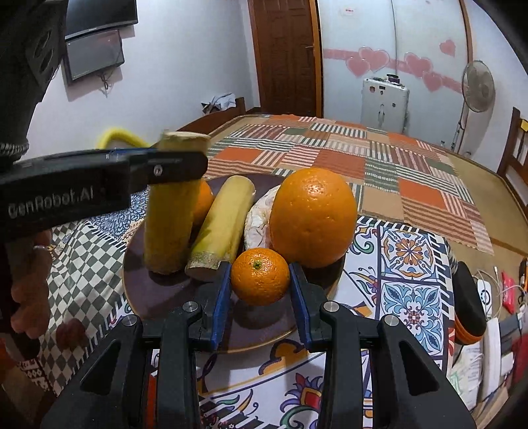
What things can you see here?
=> I can see a dark plate of round orange and long yellowish items, patterned cloths, a black gripper, a door and a fan.
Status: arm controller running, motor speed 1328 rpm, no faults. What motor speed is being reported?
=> The reported motor speed is 1328 rpm.
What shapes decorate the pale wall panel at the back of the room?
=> Pink hearts
Tell which is farther away: the small mandarin seen at 260,276 or the object seen at 259,221.
=> Probably the object seen at 259,221.
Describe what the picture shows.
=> A black gripper is holding a yellowish item over a dark plate of fruit-like things on a table with patterned coverings, in a room with a brown door and a fan.
